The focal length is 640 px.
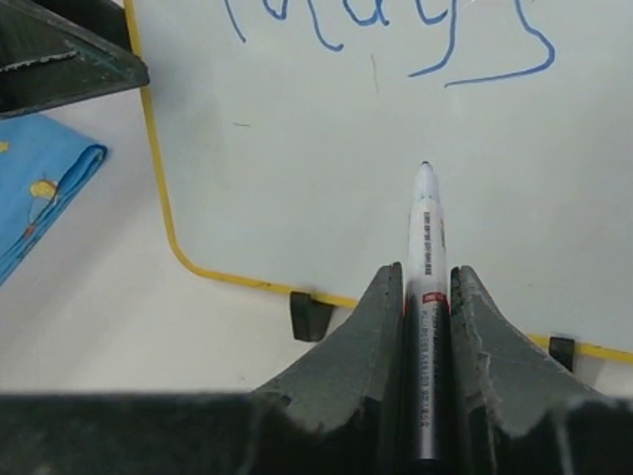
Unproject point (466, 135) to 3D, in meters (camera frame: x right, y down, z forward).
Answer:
(0.075, -0.051, 0.311)

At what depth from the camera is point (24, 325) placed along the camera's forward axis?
1.659 feet

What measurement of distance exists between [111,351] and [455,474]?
40.5 cm

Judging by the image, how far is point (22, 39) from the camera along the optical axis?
350 millimetres

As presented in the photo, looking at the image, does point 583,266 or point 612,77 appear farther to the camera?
point 583,266

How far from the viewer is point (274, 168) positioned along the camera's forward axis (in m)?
0.379

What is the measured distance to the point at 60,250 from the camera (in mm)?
534

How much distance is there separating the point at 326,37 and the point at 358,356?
0.858 feet

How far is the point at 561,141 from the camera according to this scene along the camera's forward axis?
287 millimetres

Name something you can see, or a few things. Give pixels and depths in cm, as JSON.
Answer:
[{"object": "marker", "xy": [427, 248], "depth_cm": 16.1}]

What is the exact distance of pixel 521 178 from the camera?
305 millimetres

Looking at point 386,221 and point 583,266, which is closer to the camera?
point 583,266

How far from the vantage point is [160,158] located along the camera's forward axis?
0.418 m

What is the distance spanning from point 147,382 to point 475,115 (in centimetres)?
27.6

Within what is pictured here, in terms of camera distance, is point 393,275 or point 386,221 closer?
point 393,275

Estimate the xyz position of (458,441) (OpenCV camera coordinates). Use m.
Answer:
(0.022, 0.031, 0.097)

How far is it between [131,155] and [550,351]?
38.3 centimetres

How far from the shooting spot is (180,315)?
1.514 ft
